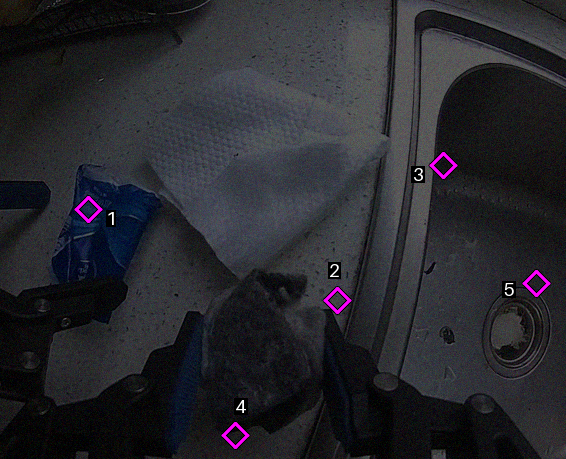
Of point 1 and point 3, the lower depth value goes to point 1.
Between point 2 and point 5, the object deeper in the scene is point 5.
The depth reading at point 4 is 0.138 meters.
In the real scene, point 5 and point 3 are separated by 0.194 meters, point to point.
